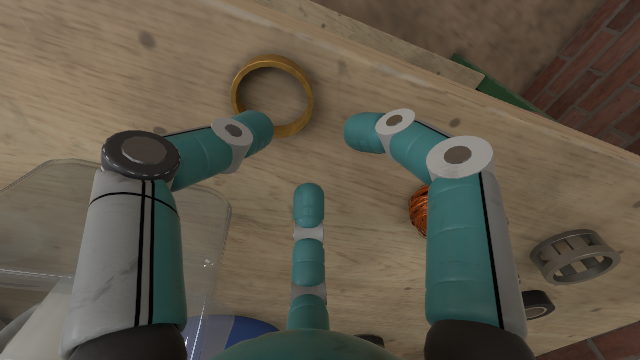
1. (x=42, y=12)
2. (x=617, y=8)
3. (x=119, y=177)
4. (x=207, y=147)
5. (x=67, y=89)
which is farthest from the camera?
(x=617, y=8)

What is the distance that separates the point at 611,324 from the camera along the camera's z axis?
0.472 meters

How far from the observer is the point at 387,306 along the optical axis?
388 mm

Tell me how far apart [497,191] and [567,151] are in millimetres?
207

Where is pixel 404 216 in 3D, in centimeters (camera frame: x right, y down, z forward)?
(8.2, 3.5, 25.1)

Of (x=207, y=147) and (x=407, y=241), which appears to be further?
(x=407, y=241)

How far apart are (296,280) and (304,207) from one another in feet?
0.124

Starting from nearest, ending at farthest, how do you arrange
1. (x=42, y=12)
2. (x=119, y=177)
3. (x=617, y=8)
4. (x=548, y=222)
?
(x=119, y=177) < (x=42, y=12) < (x=548, y=222) < (x=617, y=8)

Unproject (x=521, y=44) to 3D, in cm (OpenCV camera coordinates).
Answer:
(77.2, -51.9, 99.4)

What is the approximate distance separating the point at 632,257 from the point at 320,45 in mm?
450

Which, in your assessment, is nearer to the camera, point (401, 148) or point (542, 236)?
point (401, 148)

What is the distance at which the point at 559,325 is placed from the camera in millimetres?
467

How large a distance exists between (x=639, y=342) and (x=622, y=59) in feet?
2.704

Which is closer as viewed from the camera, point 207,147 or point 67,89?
point 207,147

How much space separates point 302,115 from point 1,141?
21.3cm

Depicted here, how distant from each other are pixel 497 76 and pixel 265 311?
1.238 m

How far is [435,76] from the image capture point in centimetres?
18.7

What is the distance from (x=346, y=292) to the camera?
0.353 metres

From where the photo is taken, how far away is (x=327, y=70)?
0.158 metres

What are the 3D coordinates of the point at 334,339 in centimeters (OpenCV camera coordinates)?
(0.2, 2.0, 3.2)

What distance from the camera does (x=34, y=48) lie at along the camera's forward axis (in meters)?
0.144

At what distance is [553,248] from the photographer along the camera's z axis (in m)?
0.276

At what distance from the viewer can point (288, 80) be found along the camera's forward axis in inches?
6.33
